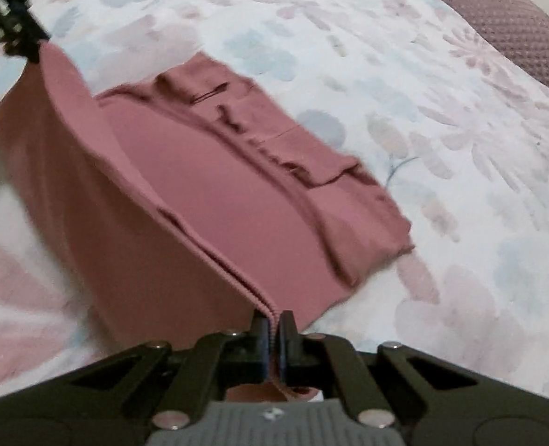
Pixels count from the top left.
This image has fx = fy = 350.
1. Need to know if pixel (297,88) is further from the camera than the floral bedspread seen at (419,118). Return a boolean.
False
2. Could you estimate how far pixel (302,196) is from the camera? Measure in inches. No need to be exact. Reply in plain English.
Roughly 16 inches from the viewpoint.
3. Can you tell how far pixel (12,186) is from the camera? Measure in inches. No need to be exact. Reply in plain English.
That's 11 inches.
